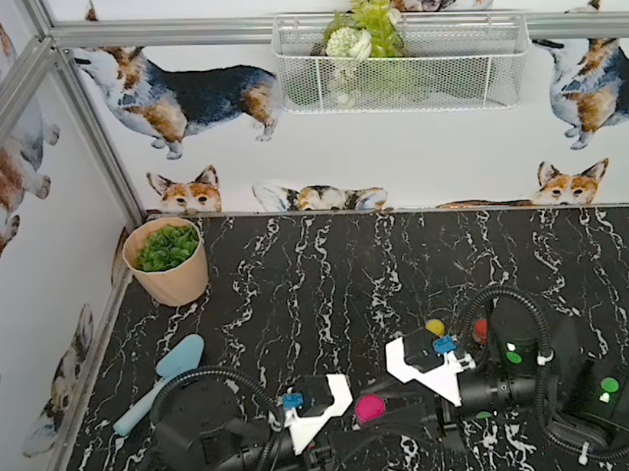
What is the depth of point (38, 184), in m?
0.919
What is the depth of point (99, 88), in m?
1.036
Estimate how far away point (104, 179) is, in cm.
114.7
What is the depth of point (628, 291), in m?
1.105
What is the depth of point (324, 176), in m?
1.235
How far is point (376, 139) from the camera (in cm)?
116.3
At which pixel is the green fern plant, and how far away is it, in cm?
(368, 29), 83.9 cm
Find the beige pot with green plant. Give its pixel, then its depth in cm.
(164, 254), 101.7 cm
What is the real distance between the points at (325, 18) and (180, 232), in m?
0.456
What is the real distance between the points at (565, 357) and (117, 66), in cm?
91.1
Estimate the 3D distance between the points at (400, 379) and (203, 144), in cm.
80.5
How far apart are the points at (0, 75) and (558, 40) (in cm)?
88.9
